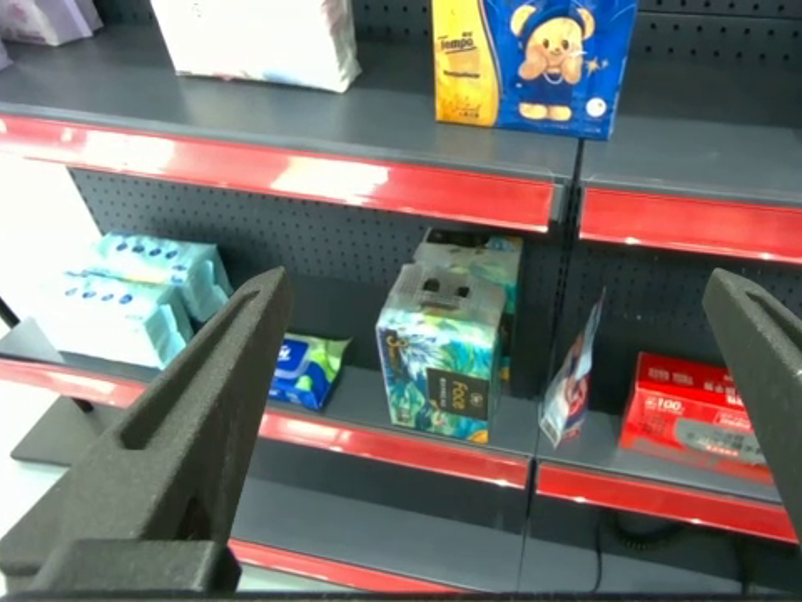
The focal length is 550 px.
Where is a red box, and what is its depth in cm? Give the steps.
Location: (685, 415)
Edge pixels: (693, 462), (716, 366)
Size in pixels = sqrt((716 - 693)^2 + (462 - 366)^2) = 99 px
True size ≈ 12.5 cm
Distance = focal length * true size / size in pixels = 550 * 12.5 / 99 = 69.4 cm
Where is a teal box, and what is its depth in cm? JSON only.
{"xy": [440, 316], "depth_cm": 61.6}
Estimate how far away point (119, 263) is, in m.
0.849
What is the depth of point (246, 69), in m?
0.569
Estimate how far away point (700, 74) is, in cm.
60.3
